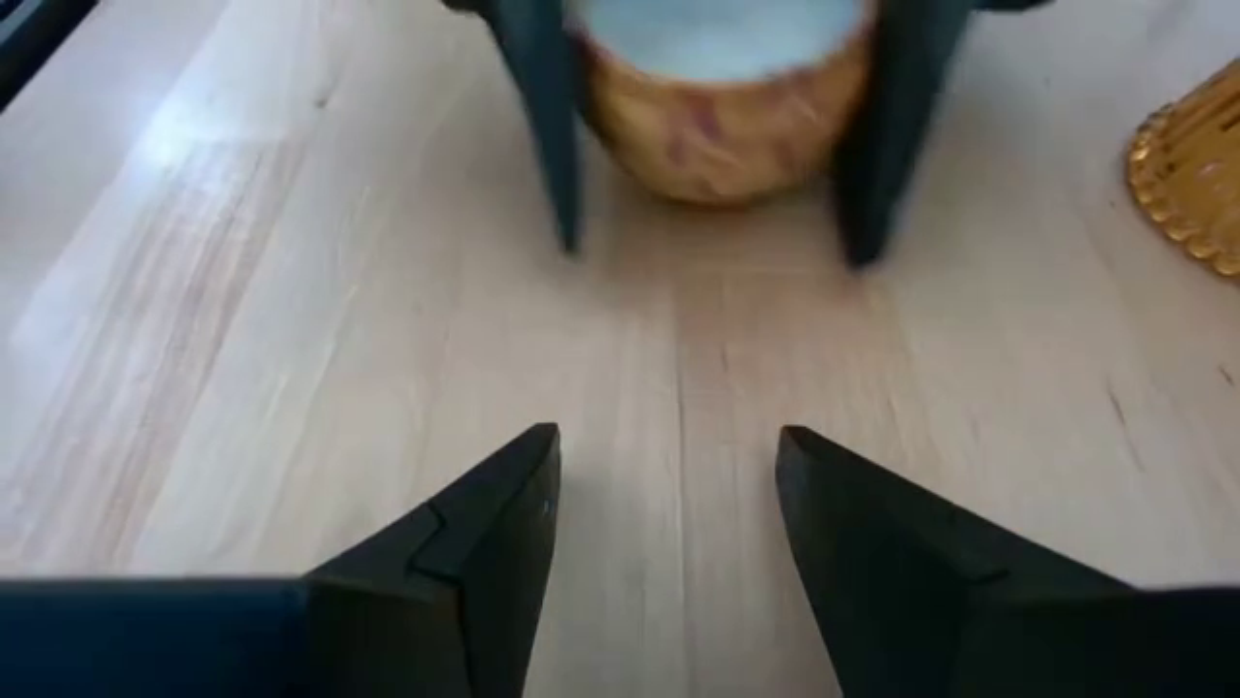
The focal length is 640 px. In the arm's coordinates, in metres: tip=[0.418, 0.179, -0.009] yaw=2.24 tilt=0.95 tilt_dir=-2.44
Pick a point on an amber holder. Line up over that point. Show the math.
Amber holder: at (1186, 144)
Going straight down, the gripper lands at: (679, 468)
Offset right in the image ≈ 0.117 m
Offset up in the image ≈ 0.072 m
Image right, in the arm's axes = (cos(yaw), sin(yaw)) = (cos(2.24), sin(2.24)) = (-0.620, 0.784)
Image up, in the arm's axes = (-sin(yaw), cos(yaw)) = (-0.784, -0.620)
Move = offset right × image right + offset up × image up = 0.117 × (-0.620, 0.784) + 0.072 × (-0.784, -0.620) = (-0.129, 0.047) m
Target = tip + move = (0.418, 0.179) + (-0.129, 0.047) = (0.289, 0.226) m
Length of the move = √((-0.129)² + 0.047²) = 0.137 m
Already lined up (within 0.02 m)? 0.137 ≥ 0.02, so no
